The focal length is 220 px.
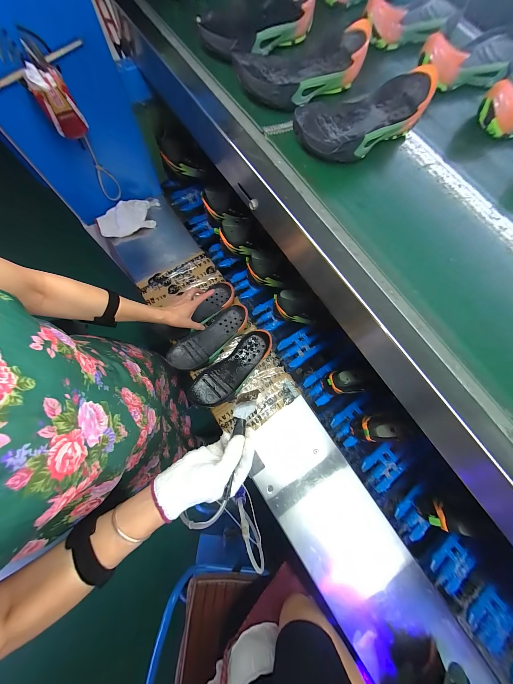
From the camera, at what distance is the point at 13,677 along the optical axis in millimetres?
1061

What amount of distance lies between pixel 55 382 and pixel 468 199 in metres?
0.628

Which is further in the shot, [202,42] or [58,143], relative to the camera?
[58,143]

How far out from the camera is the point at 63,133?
0.497 m

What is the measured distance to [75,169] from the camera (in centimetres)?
61.3

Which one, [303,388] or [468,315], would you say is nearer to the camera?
[468,315]

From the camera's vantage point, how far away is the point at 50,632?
1.197 meters

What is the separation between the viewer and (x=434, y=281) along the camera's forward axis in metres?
0.310

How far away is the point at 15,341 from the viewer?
181mm

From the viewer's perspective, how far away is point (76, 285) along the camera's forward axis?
1.300 ft

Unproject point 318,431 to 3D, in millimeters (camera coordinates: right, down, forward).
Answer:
(304, 435, 1064)

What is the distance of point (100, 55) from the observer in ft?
1.577

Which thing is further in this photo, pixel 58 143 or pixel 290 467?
pixel 290 467

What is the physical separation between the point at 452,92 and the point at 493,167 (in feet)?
0.554

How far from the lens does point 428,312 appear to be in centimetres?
30.5

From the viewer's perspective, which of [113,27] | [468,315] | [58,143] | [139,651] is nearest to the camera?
[468,315]

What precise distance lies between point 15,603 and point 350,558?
1215mm

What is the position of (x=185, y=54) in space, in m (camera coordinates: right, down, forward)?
(-0.136, -0.551, 0.418)

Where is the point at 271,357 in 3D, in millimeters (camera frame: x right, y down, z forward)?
(46, 46, 652)

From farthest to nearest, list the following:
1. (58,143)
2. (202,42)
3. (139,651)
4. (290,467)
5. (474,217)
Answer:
1. (139,651)
2. (290,467)
3. (58,143)
4. (202,42)
5. (474,217)

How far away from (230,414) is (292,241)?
17.89 inches

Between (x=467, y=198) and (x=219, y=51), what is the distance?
1.704 feet

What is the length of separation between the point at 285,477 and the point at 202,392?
26.73 inches
